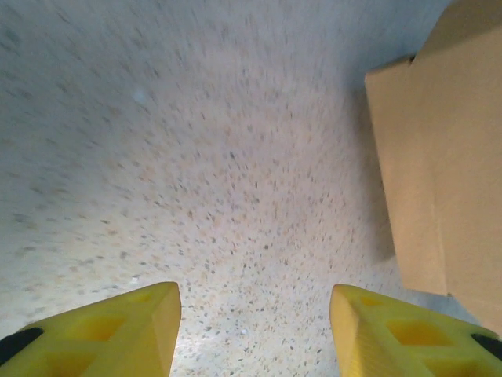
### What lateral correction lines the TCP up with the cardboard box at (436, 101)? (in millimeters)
right by 127 millimeters

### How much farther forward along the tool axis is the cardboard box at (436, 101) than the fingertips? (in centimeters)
15 centimeters

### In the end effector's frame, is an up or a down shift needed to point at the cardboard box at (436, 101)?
up

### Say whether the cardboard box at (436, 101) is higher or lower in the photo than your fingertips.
higher

